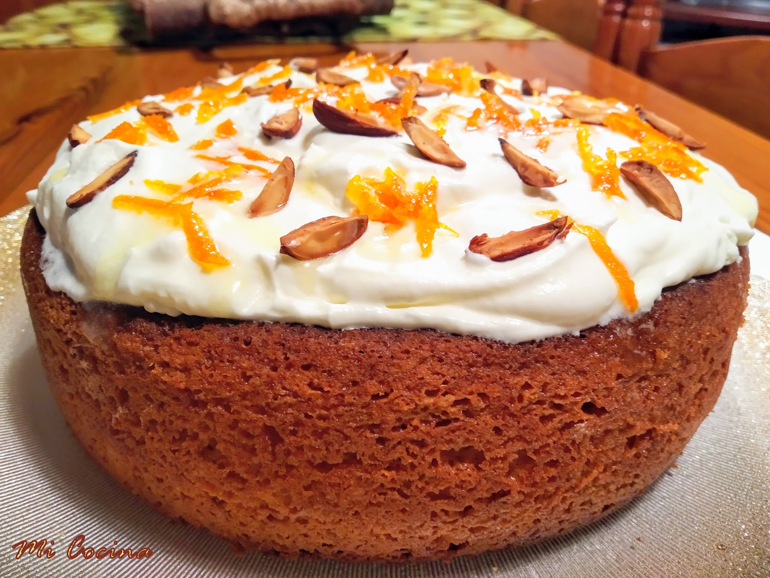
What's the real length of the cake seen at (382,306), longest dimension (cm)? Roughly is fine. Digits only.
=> 18
